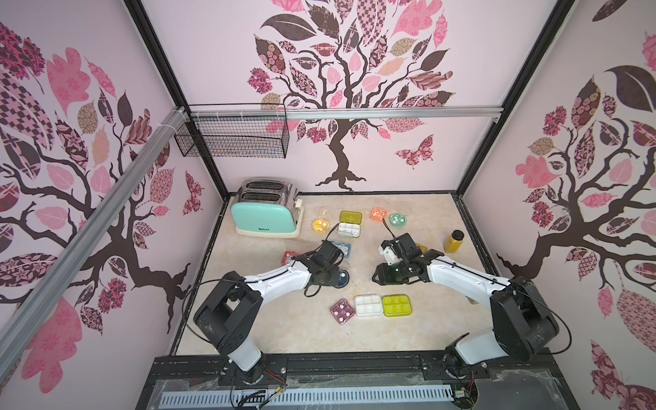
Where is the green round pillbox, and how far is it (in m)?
(397, 219), 1.127 m
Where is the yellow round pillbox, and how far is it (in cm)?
(320, 226), 109.6 cm
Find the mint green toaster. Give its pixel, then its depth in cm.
(267, 208), 97.8 cm
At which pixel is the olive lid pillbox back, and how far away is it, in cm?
(349, 224), 110.3 cm
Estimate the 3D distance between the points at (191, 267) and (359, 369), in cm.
72.4
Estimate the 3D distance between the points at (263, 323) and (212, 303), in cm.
43.5
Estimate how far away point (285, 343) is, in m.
0.803
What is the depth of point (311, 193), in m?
1.272
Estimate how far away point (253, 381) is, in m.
0.661
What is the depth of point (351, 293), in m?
0.909
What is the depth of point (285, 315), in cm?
86.6
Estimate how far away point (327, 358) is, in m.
0.780
